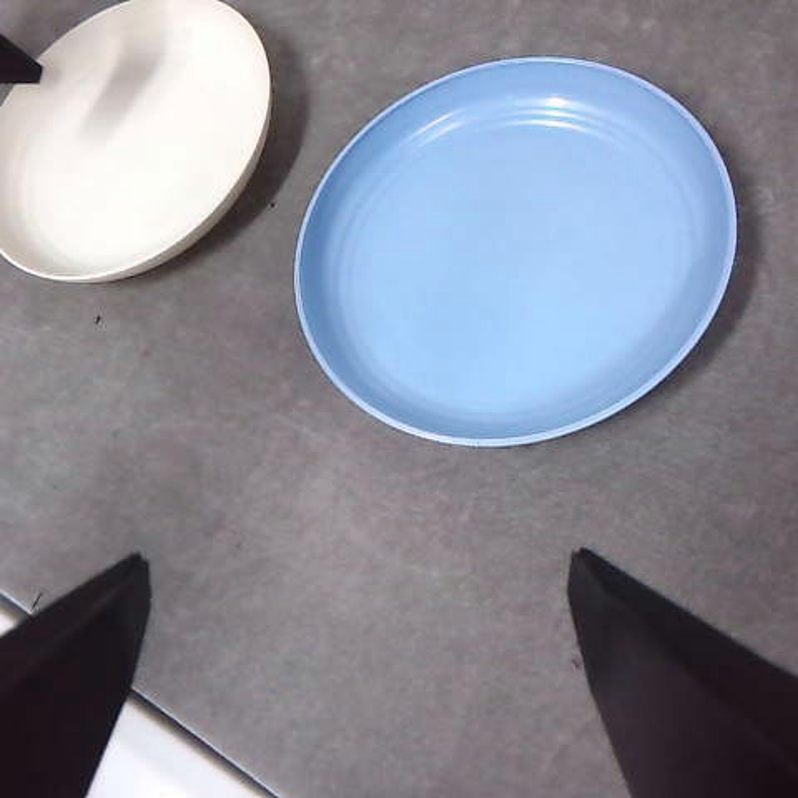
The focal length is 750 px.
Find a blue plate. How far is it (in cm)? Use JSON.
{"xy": [521, 250], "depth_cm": 36.4}
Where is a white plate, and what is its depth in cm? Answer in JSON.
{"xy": [132, 140], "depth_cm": 46.5}
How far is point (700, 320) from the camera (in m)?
0.31
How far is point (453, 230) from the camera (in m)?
0.38
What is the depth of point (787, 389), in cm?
31.0
